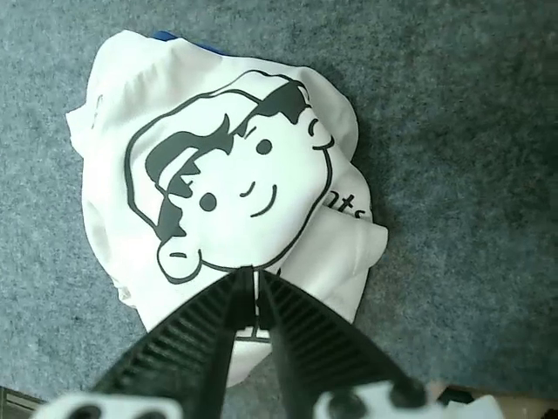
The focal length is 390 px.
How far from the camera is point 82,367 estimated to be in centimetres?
32.4

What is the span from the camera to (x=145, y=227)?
0.23 m

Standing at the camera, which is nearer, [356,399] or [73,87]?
[356,399]

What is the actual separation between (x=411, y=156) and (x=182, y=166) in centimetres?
14.0

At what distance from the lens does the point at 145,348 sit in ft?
0.30

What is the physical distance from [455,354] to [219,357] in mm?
194

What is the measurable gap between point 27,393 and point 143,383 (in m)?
0.35

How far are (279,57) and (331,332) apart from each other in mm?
218

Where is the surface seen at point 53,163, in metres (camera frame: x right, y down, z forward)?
(-0.187, -0.039, 0.331)

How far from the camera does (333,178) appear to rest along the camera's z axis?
0.20m

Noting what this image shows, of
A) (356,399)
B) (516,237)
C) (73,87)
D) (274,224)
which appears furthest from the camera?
(73,87)

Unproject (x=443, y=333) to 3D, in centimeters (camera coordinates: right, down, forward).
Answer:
(10.1, 7.4, 24.0)

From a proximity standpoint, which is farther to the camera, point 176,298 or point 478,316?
point 478,316

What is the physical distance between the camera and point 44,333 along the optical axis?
13.27 inches

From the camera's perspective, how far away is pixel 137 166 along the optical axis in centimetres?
24.1

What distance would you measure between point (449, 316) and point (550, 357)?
5.8 cm

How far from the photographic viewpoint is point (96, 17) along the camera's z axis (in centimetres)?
31.6

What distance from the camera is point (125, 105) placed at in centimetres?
25.2

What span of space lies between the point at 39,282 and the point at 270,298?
0.989 ft

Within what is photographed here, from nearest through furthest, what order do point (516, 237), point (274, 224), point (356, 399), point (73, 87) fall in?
point (356, 399), point (274, 224), point (516, 237), point (73, 87)

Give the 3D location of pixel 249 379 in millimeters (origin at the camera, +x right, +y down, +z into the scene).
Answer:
(-20, 120, 281)

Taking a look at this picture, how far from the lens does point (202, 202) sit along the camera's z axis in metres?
0.21
